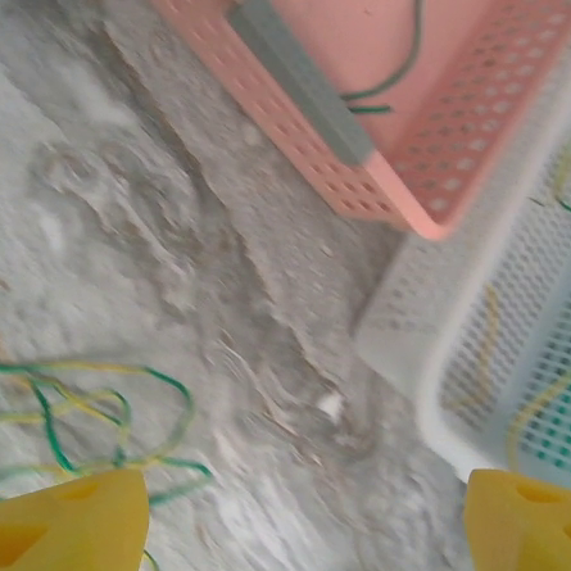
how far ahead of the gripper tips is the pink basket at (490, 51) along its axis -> 29.8 cm.
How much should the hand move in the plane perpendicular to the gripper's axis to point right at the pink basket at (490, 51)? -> 12.0 cm right, 8.3 cm up.
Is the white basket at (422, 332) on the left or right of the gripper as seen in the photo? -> Right.
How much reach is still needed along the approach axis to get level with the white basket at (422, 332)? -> 15.1 cm.
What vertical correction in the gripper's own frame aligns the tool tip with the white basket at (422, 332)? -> 4.6 cm down.
